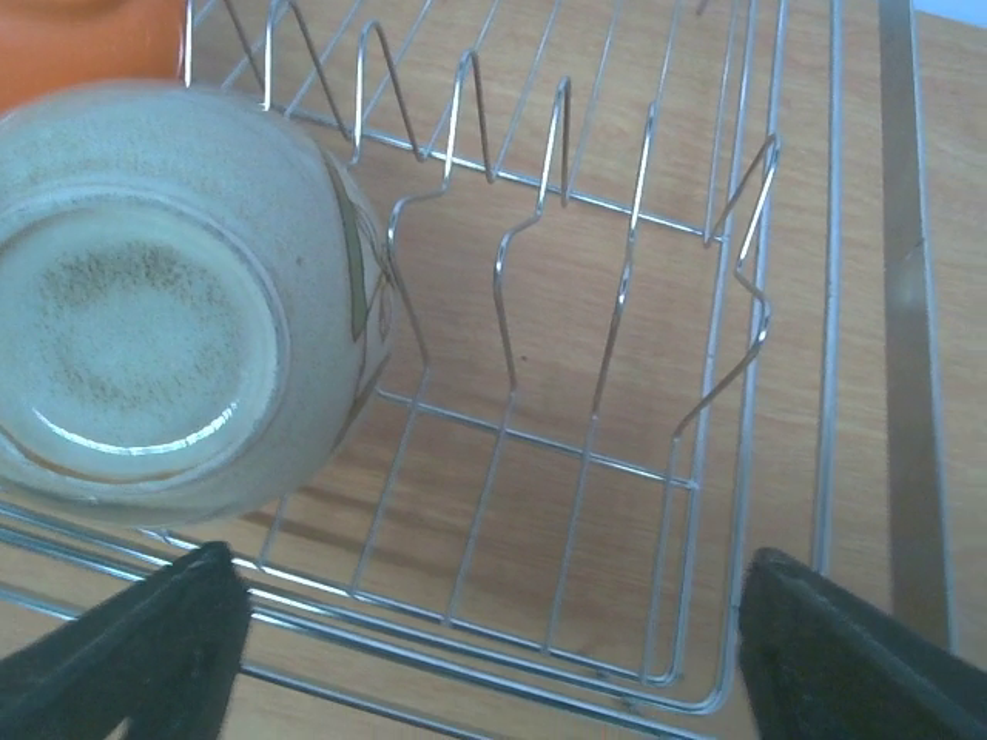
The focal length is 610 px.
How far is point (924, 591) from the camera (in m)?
0.227
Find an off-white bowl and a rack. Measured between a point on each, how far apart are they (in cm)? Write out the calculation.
Off-white bowl: at (154, 309), depth ≈ 11.6 cm
Rack: at (835, 309), depth ≈ 27.6 cm
Offset across the image ≈ 22.4 cm
Depth offset = 27.6 - 11.6 = 16.0 cm
Total distance = √(offset across the image² + depth offset²) = √(22.4² + 16.0²) = 27.5 cm
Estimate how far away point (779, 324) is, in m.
0.271
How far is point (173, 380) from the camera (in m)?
0.119
